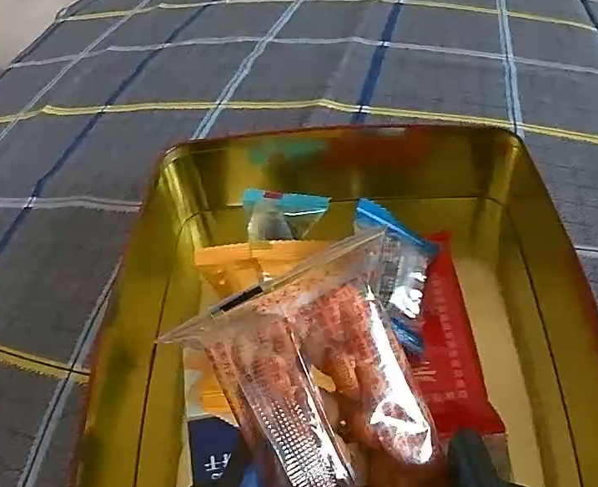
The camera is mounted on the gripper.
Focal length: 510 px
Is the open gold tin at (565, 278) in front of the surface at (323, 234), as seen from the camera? Yep.
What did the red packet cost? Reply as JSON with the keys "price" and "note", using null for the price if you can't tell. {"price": null, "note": "The photo doesn't show what the red packet cost."}
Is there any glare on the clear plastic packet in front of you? Yes, bright reflections
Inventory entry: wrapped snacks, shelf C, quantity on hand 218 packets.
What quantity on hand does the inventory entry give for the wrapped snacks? The entry gives 218 packets on hand.
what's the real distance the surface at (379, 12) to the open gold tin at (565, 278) Roughly 370 mm.
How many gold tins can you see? Just one
